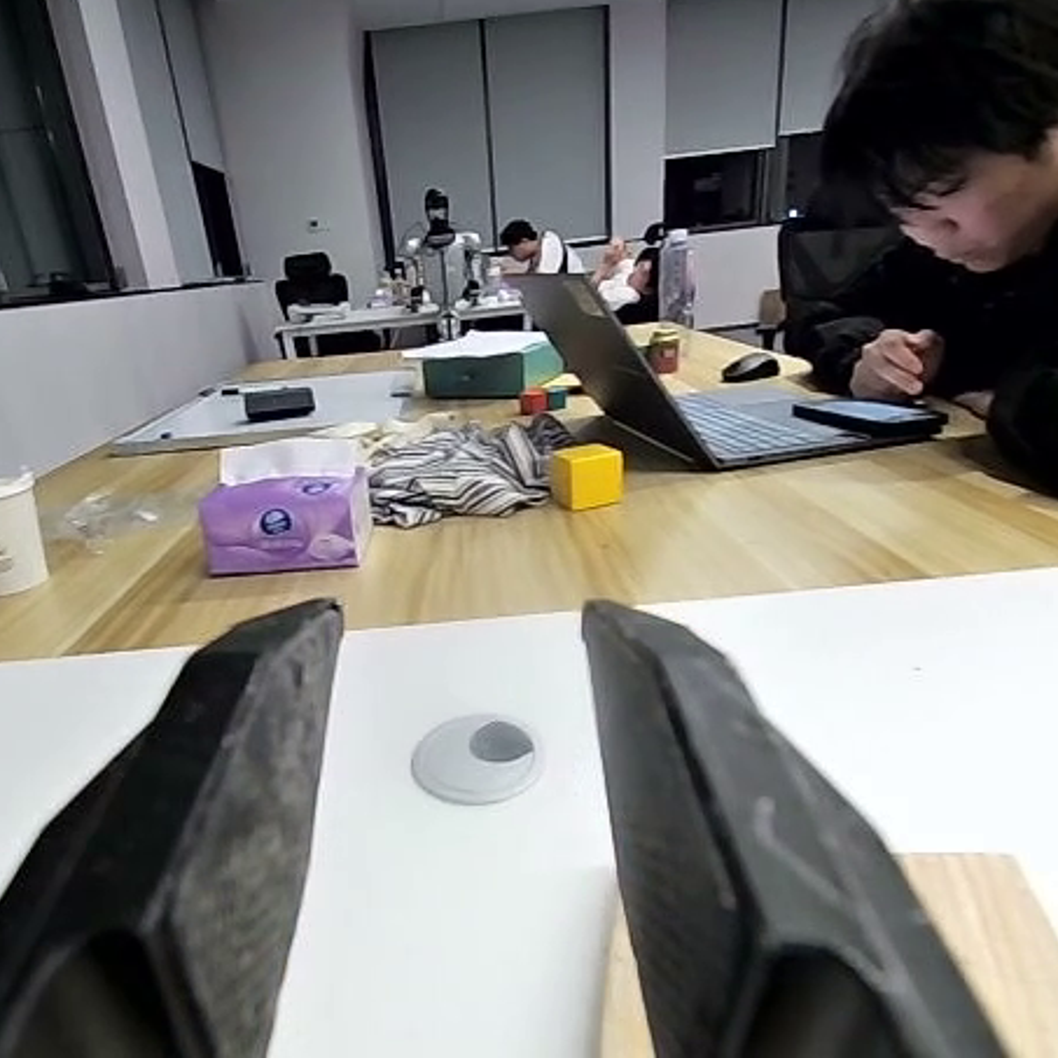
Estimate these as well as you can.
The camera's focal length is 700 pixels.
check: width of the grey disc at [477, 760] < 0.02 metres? no
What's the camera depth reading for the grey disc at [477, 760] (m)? about 0.301 metres
